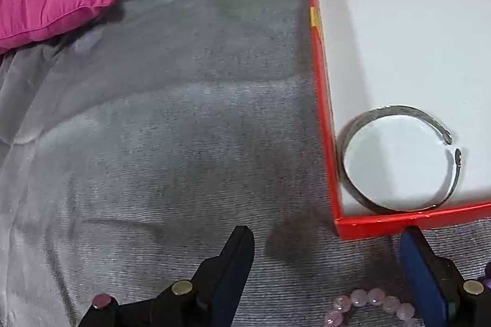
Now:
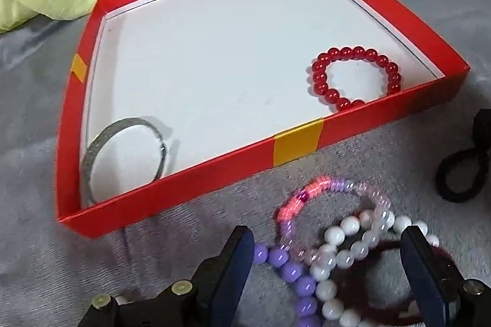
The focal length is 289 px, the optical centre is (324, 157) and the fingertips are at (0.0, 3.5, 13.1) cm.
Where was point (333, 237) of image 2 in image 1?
out of view
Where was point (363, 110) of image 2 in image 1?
out of view
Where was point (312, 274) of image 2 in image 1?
out of view
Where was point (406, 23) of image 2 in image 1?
out of view
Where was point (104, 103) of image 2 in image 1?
[350, 71]
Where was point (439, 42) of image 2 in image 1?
out of view
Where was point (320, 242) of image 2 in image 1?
out of view
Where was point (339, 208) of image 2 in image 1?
out of view
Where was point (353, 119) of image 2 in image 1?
out of view
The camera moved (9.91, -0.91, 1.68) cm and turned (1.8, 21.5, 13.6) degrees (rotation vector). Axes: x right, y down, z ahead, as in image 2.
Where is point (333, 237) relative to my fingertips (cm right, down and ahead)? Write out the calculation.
In image 1: out of view, so can't triangulate
Estimated depth ~ 13.2 cm
Right of the camera = (x - centre x) * depth / focal length = (333 - 324) * 13.2 / 289 = 0.4 cm
Down from the camera = (y - centre y) * depth / focal length = (237 - 157) * 13.2 / 289 = 3.7 cm
From the fingertips = (right, down, depth) - fingertips = (0.4, 3.7, 13.2) - (0.0, 3.5, 13.1) = (0.4, 0.2, 0.1) cm
Between the fingers? yes
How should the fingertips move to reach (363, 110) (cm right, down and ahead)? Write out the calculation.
In image 1: out of view, so can't triangulate
Estimated depth ~ 14.9 cm
Right of the camera = (x - centre x) * depth / focal length = (363 - 324) * 14.9 / 289 = 2.0 cm
Down from the camera = (y - centre y) * depth / focal length = (110 - 157) * 14.9 / 289 = -2.4 cm
From the fingertips = (right, down, depth) - fingertips = (2.0, -2.4, 14.9) - (0.0, 3.5, 13.1) = (2.0, -5.9, 1.8) cm
Between the fingers? no
